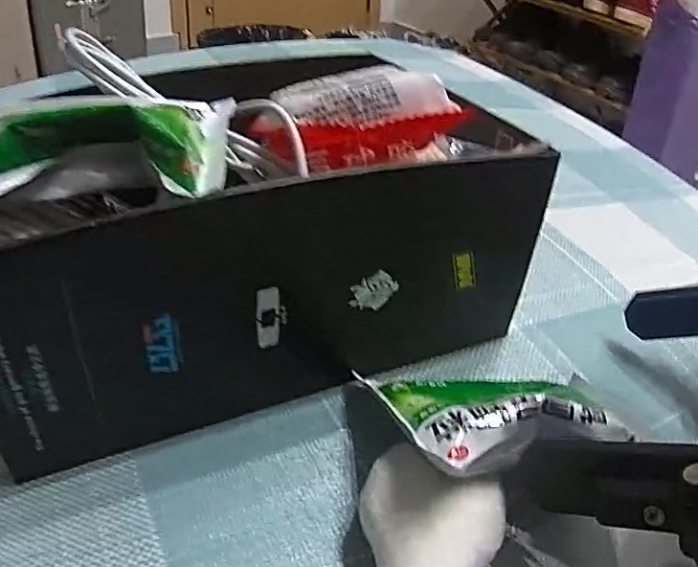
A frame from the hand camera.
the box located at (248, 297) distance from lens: 15 cm
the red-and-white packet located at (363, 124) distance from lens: 17 cm
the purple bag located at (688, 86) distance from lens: 117 cm
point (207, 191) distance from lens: 14 cm
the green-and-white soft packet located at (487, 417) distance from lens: 13 cm
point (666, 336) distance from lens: 20 cm
